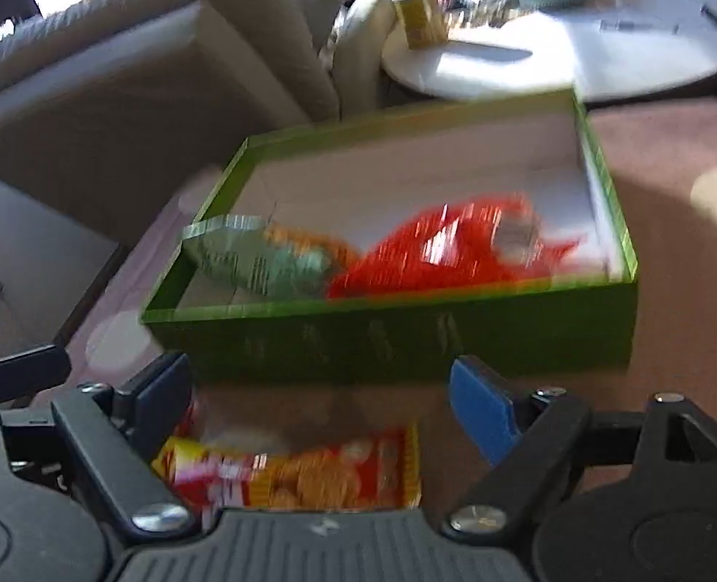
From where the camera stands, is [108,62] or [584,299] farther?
[108,62]

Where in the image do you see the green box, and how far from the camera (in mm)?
(388, 331), 267 mm

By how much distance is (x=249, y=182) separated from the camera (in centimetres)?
44.2

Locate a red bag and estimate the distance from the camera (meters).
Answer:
[447, 251], 0.268 meters

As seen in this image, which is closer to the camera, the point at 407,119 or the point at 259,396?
the point at 259,396

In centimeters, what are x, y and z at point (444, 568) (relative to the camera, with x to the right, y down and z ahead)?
(0.9, 2.9, 5.2)

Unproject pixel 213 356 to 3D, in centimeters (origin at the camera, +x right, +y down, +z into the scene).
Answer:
(-8.6, 4.0, 31.5)

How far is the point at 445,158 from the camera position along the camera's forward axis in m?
0.415

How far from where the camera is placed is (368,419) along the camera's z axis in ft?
0.964

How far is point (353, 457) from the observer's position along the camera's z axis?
24.5 cm

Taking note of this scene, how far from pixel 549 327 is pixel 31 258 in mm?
1280

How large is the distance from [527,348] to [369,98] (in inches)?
28.67

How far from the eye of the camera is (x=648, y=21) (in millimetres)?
762

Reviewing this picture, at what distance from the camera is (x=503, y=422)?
0.101m

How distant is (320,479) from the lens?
23.7 cm

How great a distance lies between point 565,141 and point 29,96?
0.663 meters

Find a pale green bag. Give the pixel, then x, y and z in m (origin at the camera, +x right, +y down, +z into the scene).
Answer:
[257,258], at (-0.061, -0.019, 0.324)

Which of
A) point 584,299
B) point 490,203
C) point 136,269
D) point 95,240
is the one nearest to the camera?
point 584,299

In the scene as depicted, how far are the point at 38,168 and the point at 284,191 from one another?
1.722ft

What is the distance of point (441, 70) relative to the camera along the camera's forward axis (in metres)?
0.851
